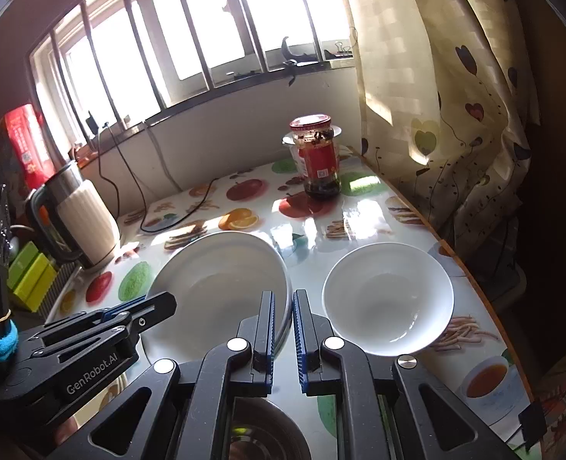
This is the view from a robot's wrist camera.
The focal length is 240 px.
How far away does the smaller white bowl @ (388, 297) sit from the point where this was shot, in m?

0.205

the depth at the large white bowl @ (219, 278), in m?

0.157

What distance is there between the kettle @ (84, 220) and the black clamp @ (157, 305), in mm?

413

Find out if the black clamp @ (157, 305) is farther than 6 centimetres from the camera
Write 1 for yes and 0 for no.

1

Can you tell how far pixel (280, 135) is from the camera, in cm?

56.9

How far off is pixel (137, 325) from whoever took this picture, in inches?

4.4

